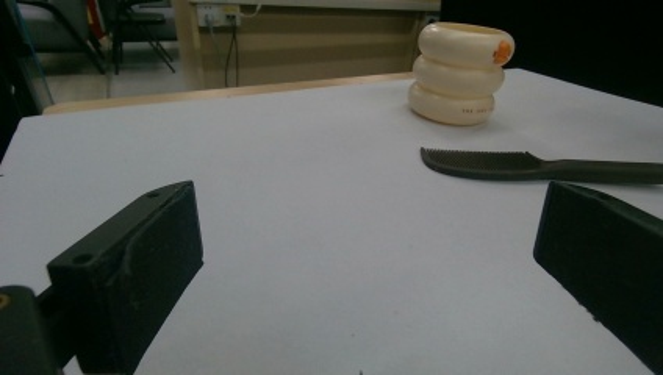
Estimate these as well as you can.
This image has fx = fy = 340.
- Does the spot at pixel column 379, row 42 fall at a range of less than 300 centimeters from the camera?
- Yes.
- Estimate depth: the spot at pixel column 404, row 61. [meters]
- 1.934 meters.
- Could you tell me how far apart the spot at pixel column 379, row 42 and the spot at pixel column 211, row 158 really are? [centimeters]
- 172.3 centimeters.
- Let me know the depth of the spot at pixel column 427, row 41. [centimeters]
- 36.9 centimeters.
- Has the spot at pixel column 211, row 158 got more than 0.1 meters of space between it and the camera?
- Yes.
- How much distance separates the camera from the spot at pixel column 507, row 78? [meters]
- 0.601 meters.
